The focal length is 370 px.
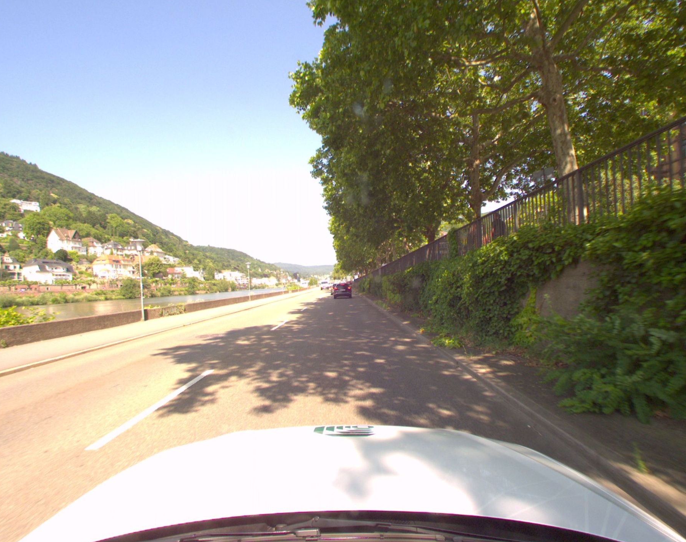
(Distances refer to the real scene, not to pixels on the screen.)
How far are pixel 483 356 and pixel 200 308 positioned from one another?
22699mm

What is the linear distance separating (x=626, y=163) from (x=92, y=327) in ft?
55.6

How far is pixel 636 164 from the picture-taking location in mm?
4364

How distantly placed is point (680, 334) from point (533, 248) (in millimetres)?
2593

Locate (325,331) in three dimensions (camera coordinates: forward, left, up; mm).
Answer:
(11556, 550, -1902)

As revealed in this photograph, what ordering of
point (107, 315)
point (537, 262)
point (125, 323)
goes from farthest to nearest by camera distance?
point (125, 323) → point (107, 315) → point (537, 262)

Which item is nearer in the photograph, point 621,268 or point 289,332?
point 621,268

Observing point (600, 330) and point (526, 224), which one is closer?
point (600, 330)

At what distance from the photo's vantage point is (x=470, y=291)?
7.65 m

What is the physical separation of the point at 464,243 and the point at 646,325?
677 centimetres

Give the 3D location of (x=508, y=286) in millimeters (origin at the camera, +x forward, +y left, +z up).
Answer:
(7135, -3162, -294)

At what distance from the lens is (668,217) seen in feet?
11.3

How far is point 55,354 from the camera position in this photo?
30.5ft

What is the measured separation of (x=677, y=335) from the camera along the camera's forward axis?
11.3 ft

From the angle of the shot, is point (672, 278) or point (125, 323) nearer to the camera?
point (672, 278)

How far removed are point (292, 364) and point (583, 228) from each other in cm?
509

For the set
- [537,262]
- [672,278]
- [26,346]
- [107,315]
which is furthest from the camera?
[107,315]

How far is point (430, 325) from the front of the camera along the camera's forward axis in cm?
1158

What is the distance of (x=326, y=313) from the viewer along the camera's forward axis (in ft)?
62.2

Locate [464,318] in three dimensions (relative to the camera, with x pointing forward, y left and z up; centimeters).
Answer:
(805, -262, -104)

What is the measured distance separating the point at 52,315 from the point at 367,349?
43.2ft

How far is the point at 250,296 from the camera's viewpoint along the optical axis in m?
39.2

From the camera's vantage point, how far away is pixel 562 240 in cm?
513
